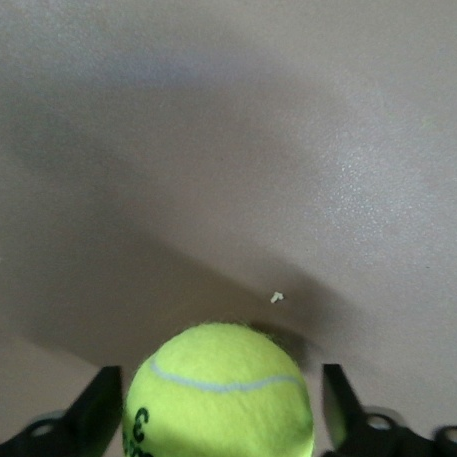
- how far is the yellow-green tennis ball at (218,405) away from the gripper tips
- 60 mm
